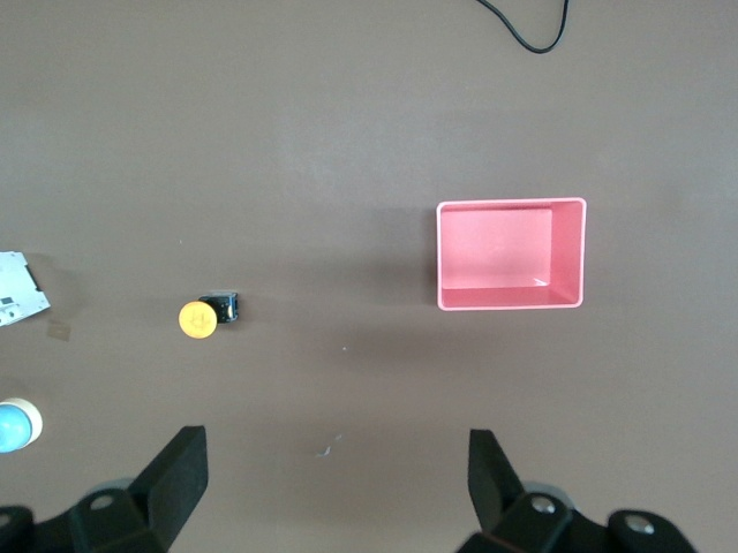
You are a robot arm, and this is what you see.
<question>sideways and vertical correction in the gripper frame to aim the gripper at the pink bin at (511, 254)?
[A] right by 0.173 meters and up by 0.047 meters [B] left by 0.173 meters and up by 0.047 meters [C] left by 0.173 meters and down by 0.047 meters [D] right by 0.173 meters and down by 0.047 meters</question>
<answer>A</answer>
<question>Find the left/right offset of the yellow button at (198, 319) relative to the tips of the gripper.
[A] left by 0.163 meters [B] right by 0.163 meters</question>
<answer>A</answer>
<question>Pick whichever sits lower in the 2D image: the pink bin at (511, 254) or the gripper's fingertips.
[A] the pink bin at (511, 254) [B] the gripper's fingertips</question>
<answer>B</answer>
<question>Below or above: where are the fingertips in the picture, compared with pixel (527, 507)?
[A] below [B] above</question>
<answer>B</answer>
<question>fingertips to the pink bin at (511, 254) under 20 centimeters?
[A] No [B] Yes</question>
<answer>A</answer>
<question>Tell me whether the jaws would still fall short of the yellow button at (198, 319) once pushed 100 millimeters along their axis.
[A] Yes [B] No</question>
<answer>A</answer>
